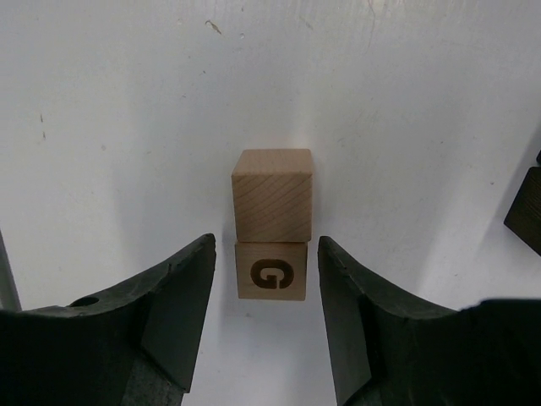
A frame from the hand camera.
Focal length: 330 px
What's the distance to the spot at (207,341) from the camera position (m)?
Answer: 0.201
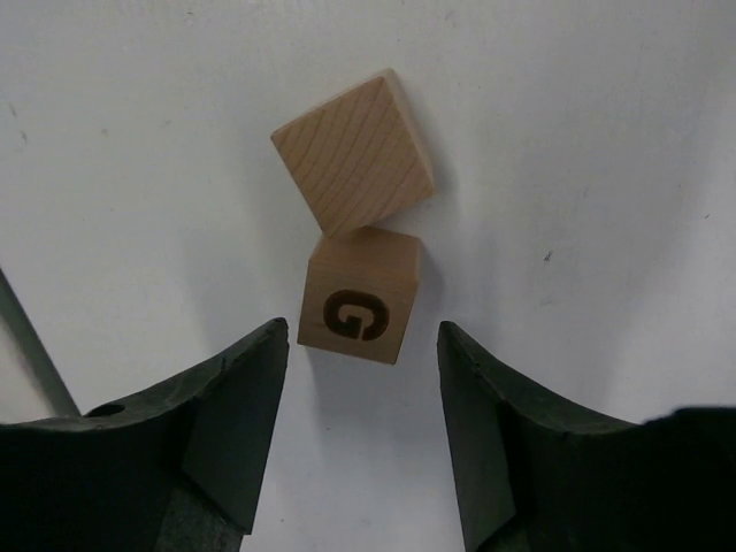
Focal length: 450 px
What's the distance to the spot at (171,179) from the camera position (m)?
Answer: 0.143
